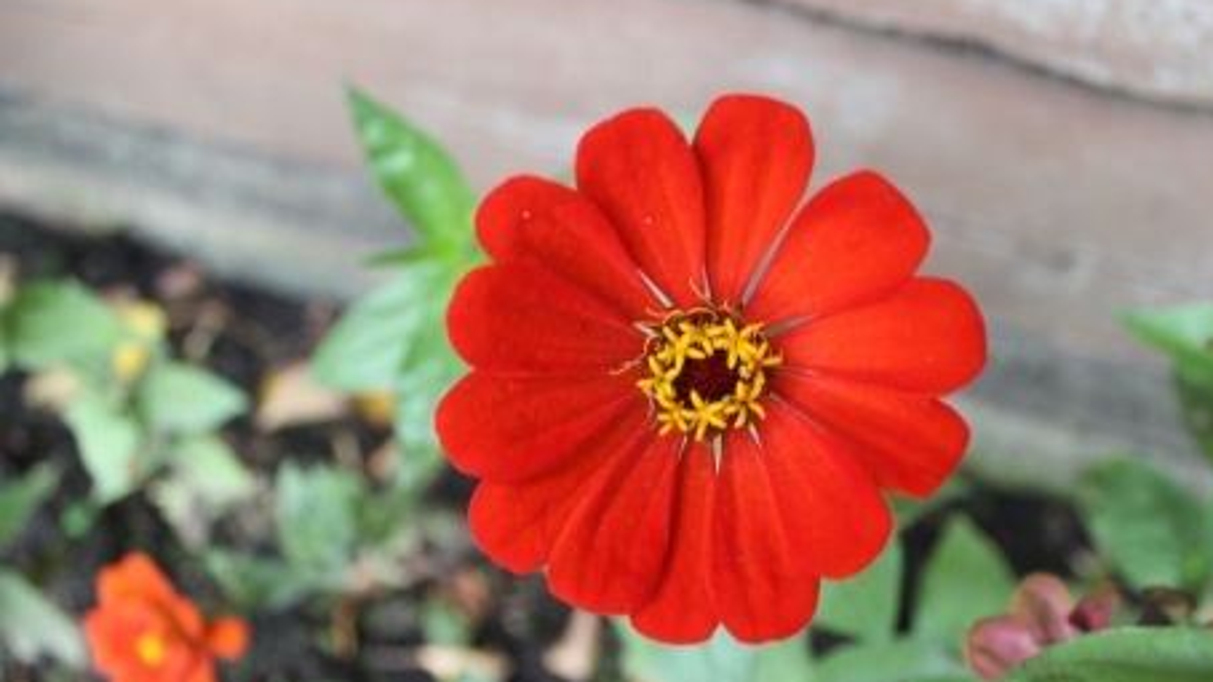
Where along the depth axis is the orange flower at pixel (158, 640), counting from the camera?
approximately 0.43 m
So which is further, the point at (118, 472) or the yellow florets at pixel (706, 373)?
the point at (118, 472)
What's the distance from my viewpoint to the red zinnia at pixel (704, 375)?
approximately 0.32 m
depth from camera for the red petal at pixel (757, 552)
approximately 0.32 m
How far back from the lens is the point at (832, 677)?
approximately 0.43 m
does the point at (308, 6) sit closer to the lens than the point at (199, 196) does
yes
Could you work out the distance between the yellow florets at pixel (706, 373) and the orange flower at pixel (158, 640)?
approximately 0.15 m
